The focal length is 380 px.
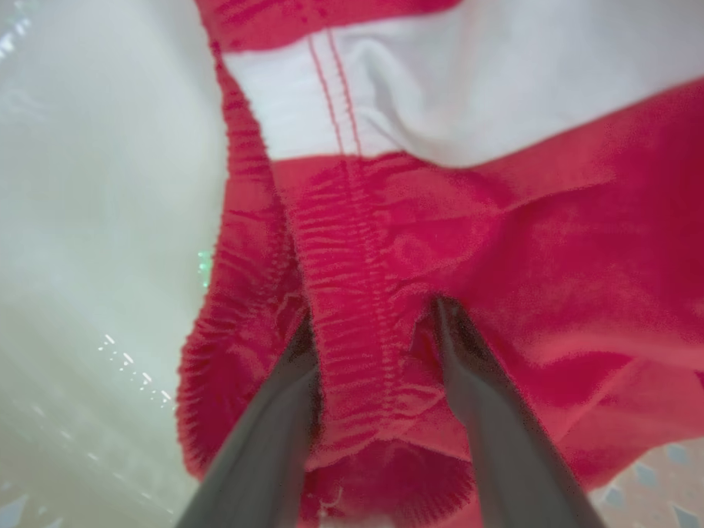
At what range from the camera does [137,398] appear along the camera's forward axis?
13.4 cm

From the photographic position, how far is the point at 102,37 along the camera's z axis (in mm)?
94

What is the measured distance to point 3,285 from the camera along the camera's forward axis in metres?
0.11

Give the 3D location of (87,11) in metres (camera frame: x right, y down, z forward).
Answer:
(-0.063, -0.060, 0.090)

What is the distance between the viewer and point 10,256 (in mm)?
110

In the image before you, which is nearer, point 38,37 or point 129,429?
point 38,37

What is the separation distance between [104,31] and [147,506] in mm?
151

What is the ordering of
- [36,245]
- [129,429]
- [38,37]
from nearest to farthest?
[38,37] → [36,245] → [129,429]

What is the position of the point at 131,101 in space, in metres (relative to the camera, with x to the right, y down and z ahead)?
(-0.057, -0.042, 0.102)

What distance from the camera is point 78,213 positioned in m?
0.11

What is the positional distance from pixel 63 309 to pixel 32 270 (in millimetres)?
14

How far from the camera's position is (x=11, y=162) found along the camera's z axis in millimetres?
101

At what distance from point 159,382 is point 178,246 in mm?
49

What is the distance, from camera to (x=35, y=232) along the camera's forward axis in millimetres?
110

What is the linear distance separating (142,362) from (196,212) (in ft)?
0.18

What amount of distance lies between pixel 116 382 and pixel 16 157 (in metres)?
0.07

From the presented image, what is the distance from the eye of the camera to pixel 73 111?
0.10 m

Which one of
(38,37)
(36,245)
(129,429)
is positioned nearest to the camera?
(38,37)

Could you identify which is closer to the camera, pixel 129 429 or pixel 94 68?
pixel 94 68

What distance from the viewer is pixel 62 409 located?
0.426 ft

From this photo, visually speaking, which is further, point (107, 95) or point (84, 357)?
point (84, 357)

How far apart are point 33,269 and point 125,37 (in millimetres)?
69

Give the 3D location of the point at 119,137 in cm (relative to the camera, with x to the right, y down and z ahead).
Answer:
(-6.2, -3.4, 10.5)
